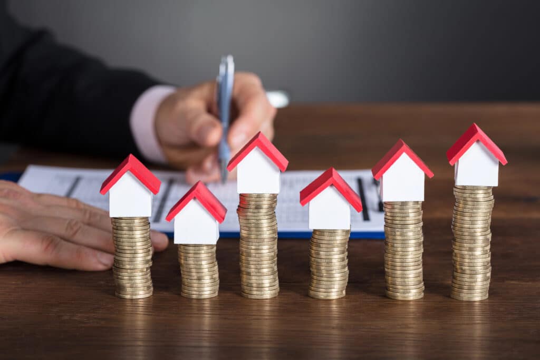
distance camera the stack of gold coin seen at (472, 243)
A: 15.4 inches
B: 23.9 inches
C: 6.5 inches
D: 10.0 inches
B
the white paper document further from lens than the miniature house model seen at (475, 158)
A: No
B: Yes
B
camera to the spot at (209, 170) distance pls
A: 60.3 inches
B: 33.3 inches
B
how much further back is the spot at (162, 159) compared to the spot at (522, 262)
A: 9.7 inches
B: 14.0 inches
A
How far away does the spot at (483, 190) sit from the point where this was shot?
A: 39.2 inches
B: 23.6 inches
B
The white paper document seen at (224, 192) is how far from the miniature house model seen at (475, 158)?
A: 10.1 inches
B: 17.7 inches
A
